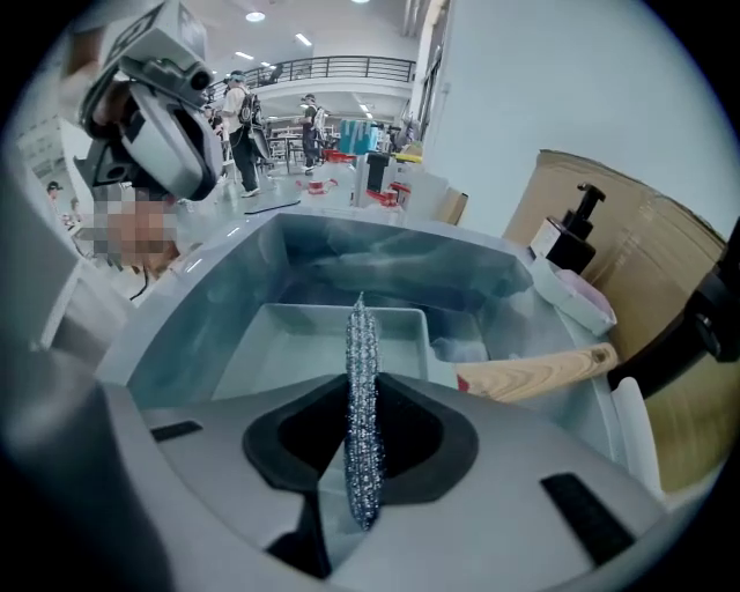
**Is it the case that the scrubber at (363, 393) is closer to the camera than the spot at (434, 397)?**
no

